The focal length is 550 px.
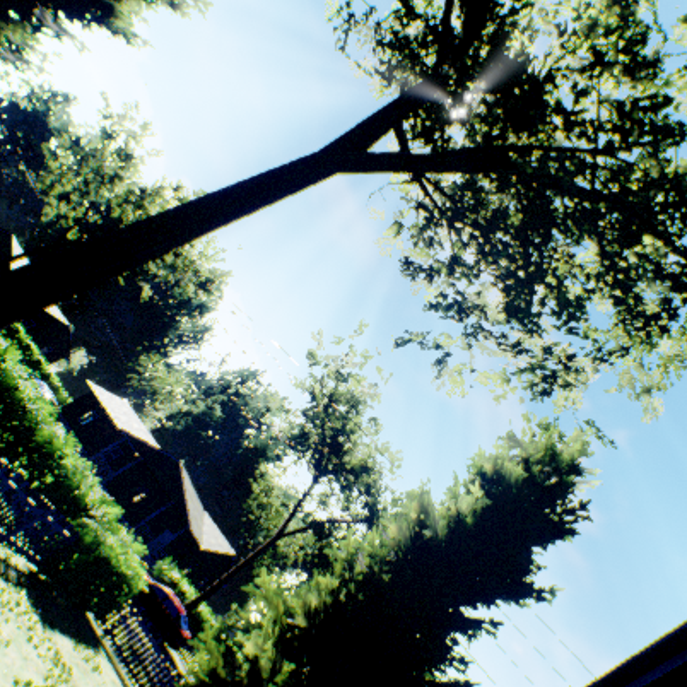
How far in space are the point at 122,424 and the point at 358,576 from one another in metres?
43.8

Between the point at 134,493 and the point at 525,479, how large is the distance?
1779 inches

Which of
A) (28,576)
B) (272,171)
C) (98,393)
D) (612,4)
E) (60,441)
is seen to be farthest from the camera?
(98,393)

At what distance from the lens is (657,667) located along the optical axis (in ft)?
8.97

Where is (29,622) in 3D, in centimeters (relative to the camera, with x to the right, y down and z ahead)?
(-642, 584, 1166)

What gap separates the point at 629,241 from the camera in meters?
9.28

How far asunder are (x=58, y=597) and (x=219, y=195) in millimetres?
12677

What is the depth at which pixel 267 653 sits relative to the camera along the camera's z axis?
1326cm

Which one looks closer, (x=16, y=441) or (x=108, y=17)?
(x=16, y=441)

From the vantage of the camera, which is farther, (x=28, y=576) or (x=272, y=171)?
(x=28, y=576)

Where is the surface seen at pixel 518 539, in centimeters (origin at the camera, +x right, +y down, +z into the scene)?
(569, 631, 1677)

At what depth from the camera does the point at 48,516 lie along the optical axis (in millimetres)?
13165

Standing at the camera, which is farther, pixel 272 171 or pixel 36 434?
pixel 36 434

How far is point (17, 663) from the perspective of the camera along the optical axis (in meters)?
9.72

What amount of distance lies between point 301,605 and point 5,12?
25422mm

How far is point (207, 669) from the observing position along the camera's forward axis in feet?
44.9

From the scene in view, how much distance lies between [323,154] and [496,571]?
505 inches

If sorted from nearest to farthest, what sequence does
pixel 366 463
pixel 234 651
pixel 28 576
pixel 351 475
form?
pixel 28 576 < pixel 234 651 < pixel 366 463 < pixel 351 475

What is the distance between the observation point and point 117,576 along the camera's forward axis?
15.8 meters

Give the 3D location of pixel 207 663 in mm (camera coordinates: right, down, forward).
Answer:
(-3402, 8261, 13945)

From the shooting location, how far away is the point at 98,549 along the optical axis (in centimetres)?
1457

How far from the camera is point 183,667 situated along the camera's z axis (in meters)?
28.8

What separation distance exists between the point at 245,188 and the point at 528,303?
16.7ft
